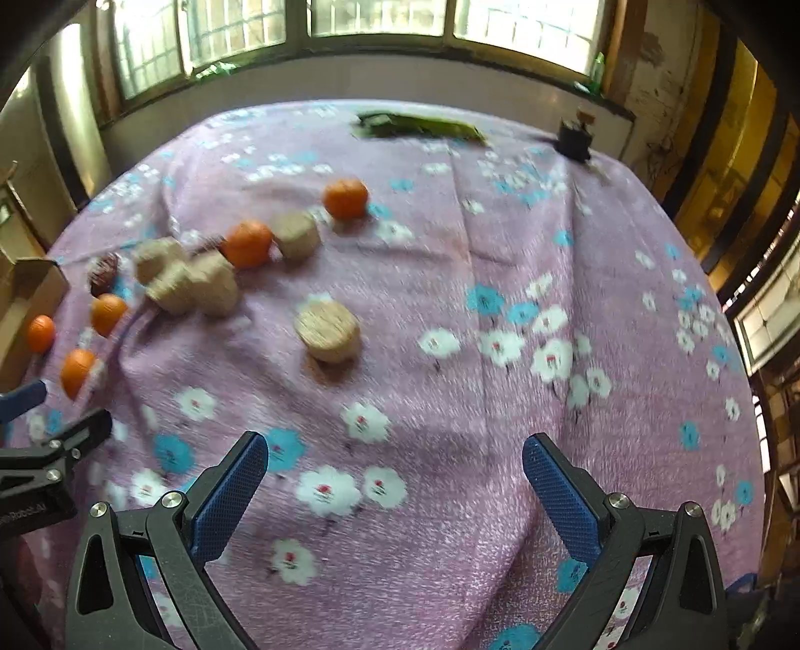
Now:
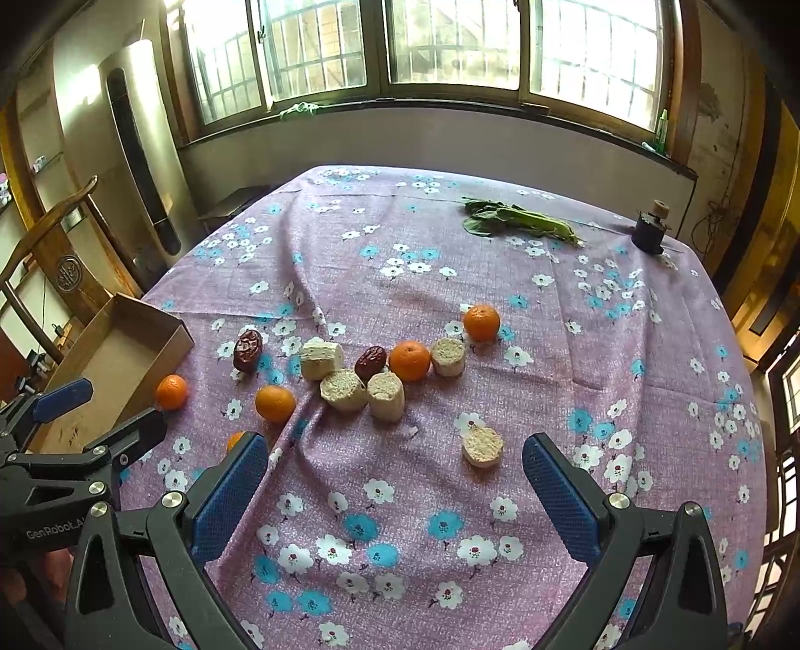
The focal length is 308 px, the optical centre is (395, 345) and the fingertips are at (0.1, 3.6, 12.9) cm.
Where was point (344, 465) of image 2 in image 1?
[154, 370]
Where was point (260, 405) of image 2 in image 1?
[94, 319]
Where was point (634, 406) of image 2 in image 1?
[563, 278]
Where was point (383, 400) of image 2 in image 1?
[200, 282]
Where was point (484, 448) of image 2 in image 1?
[326, 329]
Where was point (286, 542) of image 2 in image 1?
[105, 480]
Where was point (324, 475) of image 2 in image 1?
[133, 384]
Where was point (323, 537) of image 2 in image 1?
[139, 472]
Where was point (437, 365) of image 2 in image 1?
[281, 244]
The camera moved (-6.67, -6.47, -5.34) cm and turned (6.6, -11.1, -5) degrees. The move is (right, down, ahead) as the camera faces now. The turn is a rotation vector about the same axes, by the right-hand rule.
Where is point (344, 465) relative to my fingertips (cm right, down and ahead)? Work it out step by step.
In image 1: (154, 370)
Lens distortion: too large to triangulate
Estimated depth ≈ 20.0 cm
Right of the camera ≈ -3.6 cm
Down from the camera ≈ 8.4 cm
Offset = (right, down, depth) - fingertips = (-3.6, 8.4, 20.0) - (0.1, 3.6, 12.9) = (-3.7, 4.8, 7.1) cm
Between the fingers? no
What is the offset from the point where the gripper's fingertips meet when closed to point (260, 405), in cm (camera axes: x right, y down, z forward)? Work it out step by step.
In image 1: (94, 319)
Lens distortion: too large to triangulate
Estimated depth ≈ 22.2 cm
Right of the camera ≈ -10.6 cm
Down from the camera ≈ 4.7 cm
Offset = (right, down, depth) - fingertips = (-10.6, 4.7, 22.2) - (0.1, 3.6, 12.9) = (-10.7, 1.1, 9.3) cm
Between the fingers? no
